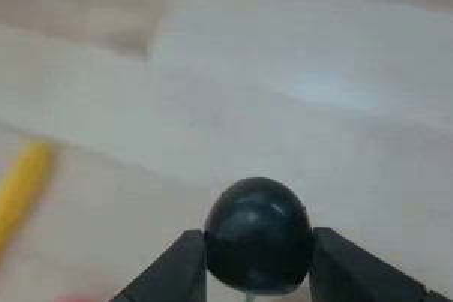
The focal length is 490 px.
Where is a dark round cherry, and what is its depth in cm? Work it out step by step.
Pixel: (258, 233)
Edge pixels: (258, 178), (258, 293)
Apparent size = 293 − 178 = 115 px
True size ≈ 2.4 cm
Distance = focal length × true size ÷ apparent size = 490 × 2.4 ÷ 115 = 10.2 cm
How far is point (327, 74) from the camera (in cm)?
17.7
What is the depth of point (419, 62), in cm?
16.9
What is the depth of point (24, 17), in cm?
22.5
